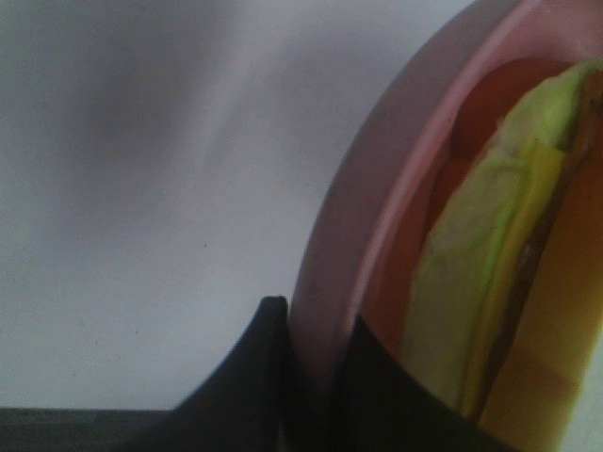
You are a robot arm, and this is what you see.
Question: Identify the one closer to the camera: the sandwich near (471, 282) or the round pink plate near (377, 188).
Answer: the round pink plate

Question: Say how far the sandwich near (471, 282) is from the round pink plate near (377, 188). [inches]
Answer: 2.1 inches

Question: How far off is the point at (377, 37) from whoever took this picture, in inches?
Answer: 12.1 inches

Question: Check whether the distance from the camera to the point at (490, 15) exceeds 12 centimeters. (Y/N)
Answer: N

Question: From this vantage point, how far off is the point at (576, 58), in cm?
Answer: 13.9 centimeters

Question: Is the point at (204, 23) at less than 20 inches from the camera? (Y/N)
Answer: Y

